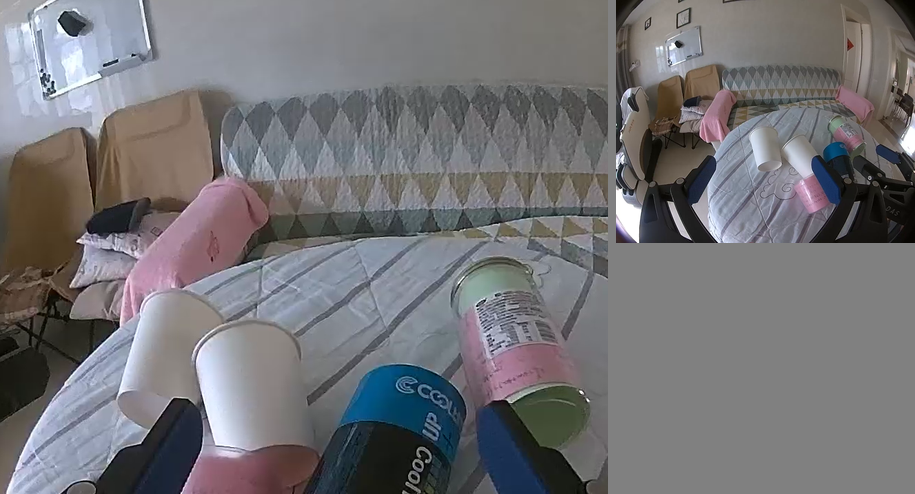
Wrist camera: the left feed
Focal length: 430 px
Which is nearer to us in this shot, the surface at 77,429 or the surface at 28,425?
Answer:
The surface at 77,429
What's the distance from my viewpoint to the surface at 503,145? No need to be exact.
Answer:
1.2 m
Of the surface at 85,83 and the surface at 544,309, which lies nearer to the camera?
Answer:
The surface at 544,309
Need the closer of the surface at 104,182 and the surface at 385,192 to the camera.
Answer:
The surface at 385,192
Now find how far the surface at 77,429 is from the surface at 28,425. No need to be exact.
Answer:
1.5 m
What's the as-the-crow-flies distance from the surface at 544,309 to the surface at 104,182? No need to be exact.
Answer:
1.6 m
